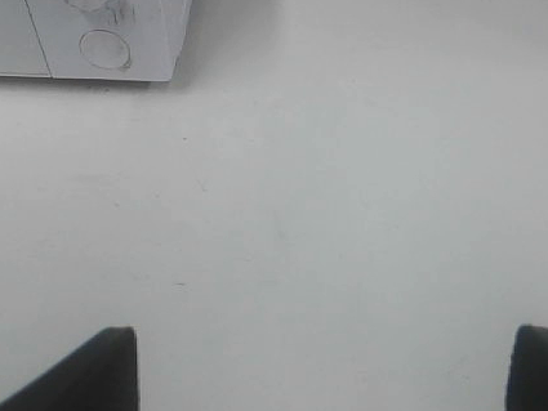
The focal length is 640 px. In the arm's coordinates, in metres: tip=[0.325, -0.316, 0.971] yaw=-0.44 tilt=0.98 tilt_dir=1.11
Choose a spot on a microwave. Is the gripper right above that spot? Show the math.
Microwave: pixel (57, 12)
Where the gripper would land: below the image
Gap right in the image ≈ -0.176 m
Gap up in the image ≈ 0.332 m
Image right, in the arm's axes = (cos(yaw), sin(yaw)) = (cos(-0.44), sin(-0.44)) = (0.905, -0.426)
Image up, in the arm's axes = (-sin(yaw), cos(yaw)) = (0.426, 0.905)
Move = gap right × image right + gap up × image up = -0.176 × (0.905, -0.426) + 0.332 × (0.426, 0.905) = (-0.018, 0.375) m
New position = tip + move = (0.325, -0.316) + (-0.018, 0.375) = (0.307, 0.059) m
Length of the move = √((-0.018)² + 0.375²) = 0.375 m
Lined up (within 0.02 m)? 0.375 ≥ 0.02, so no
